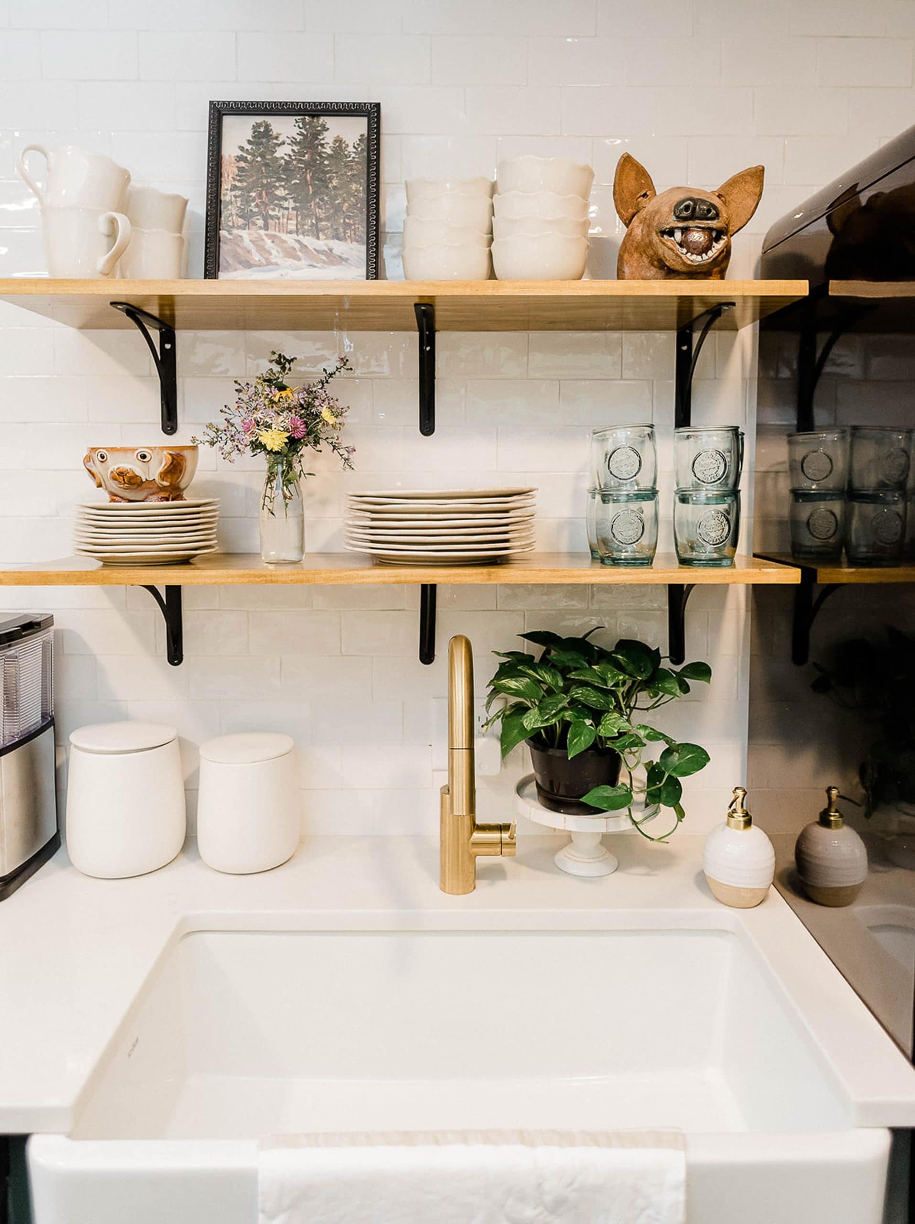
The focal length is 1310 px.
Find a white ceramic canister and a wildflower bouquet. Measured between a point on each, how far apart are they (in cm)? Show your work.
White ceramic canister: at (123, 798), depth ≈ 182.1 cm
Wildflower bouquet: at (280, 426), depth ≈ 172.0 cm
Difference in the image plane ≈ 55.1 cm
Depth difference = 182.1 - 172.0 = 10.1 cm
Total distance = √(difference in the image plane² + depth difference²) = √(55.1² + 10.1²) = 56.0 cm
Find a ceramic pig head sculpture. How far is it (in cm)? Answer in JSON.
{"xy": [679, 224], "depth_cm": 167.6}
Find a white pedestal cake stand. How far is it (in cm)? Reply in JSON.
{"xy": [577, 830], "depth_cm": 180.9}
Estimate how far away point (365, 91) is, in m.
1.869
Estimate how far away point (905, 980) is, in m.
1.462
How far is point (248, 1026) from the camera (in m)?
1.744
